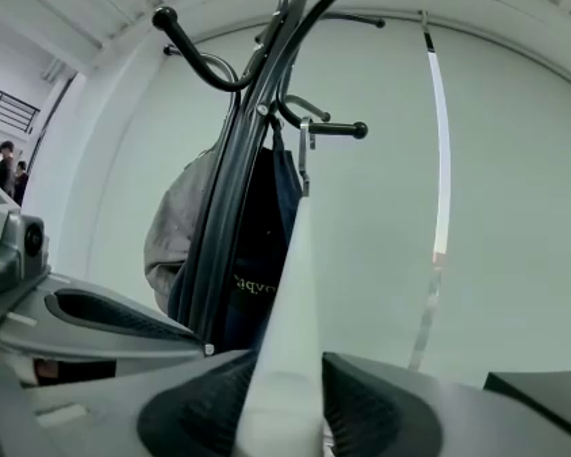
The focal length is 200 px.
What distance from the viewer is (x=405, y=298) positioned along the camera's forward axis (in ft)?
1.720

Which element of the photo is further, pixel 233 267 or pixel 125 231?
pixel 125 231

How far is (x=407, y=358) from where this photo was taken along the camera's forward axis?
0.480 m

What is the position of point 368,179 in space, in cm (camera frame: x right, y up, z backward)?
(26.7, 16.4, -63.1)

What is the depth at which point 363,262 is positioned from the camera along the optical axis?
1.901 ft

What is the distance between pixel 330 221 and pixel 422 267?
1.033 ft

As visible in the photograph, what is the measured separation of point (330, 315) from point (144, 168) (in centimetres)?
113.8

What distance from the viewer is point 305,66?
32.42 inches

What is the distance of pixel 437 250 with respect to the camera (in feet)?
1.728

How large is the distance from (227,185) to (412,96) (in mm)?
856

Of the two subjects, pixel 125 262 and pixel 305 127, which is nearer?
pixel 305 127

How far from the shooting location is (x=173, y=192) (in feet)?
0.846

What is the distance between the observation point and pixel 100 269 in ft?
3.058

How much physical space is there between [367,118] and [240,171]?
68.8 centimetres

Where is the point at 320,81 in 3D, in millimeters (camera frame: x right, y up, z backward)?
(142, 628, -779)

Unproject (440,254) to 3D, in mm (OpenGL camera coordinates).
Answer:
(466, -70, -522)

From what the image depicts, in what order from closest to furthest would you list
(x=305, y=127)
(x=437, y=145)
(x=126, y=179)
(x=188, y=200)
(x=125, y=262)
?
(x=305, y=127), (x=188, y=200), (x=437, y=145), (x=125, y=262), (x=126, y=179)

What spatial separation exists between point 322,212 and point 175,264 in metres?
0.495

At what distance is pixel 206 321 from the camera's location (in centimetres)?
17.5

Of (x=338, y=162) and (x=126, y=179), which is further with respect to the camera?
(x=126, y=179)

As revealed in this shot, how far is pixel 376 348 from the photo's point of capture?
0.513m

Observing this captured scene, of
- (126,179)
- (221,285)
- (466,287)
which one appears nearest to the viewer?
(221,285)

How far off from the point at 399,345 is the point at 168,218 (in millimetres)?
659
